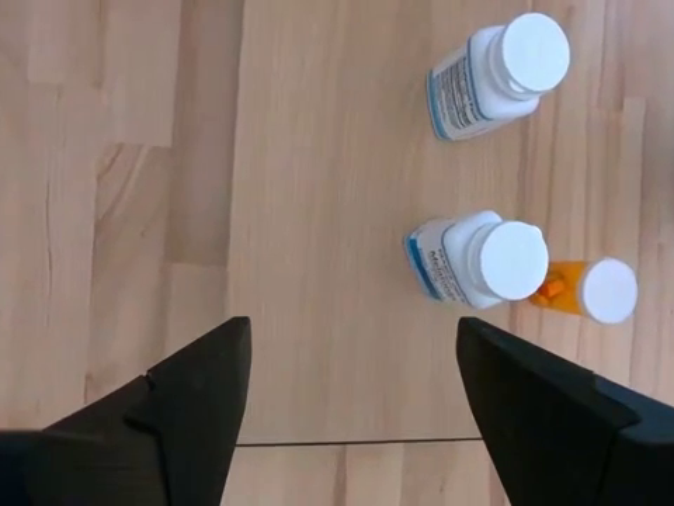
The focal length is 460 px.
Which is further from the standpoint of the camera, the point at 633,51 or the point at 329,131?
the point at 633,51

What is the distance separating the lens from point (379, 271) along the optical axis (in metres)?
0.296

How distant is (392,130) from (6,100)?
24.8 centimetres

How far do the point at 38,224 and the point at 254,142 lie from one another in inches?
5.90

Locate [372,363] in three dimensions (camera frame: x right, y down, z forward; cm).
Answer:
(2.3, 7.2, 29.5)

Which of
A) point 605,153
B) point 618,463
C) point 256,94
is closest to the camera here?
point 618,463

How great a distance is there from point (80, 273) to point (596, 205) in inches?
16.13

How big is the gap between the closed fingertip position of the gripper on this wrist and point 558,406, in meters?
0.048

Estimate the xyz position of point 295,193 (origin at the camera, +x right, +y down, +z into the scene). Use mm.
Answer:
(-26, -37, 283)

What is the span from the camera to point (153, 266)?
0.300m

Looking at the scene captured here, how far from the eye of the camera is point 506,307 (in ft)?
1.056

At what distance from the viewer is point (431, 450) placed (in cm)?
35.6

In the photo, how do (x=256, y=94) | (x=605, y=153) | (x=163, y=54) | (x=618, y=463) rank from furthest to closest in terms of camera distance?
(x=605, y=153)
(x=163, y=54)
(x=256, y=94)
(x=618, y=463)

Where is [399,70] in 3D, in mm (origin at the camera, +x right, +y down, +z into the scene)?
(41, -120, 301)

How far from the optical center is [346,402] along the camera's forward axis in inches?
11.40

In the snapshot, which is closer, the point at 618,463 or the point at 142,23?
the point at 618,463

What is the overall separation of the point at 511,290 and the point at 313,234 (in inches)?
4.77

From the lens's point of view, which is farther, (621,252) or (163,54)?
(621,252)

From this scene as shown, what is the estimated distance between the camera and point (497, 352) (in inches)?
3.42

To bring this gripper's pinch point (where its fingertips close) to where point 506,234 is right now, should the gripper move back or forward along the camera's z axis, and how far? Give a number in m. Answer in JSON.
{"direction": "forward", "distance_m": 0.116}

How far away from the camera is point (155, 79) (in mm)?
301

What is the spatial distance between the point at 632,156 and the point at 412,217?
9.61 inches

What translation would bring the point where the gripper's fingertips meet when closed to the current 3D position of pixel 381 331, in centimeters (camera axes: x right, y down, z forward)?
(2.2, 3.2, 18.7)

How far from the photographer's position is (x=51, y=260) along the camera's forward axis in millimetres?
284

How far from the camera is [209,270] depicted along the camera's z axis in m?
0.310

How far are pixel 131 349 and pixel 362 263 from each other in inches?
6.49

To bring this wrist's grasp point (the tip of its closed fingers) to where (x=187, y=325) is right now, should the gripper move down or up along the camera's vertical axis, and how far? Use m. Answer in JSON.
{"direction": "down", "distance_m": 0.030}
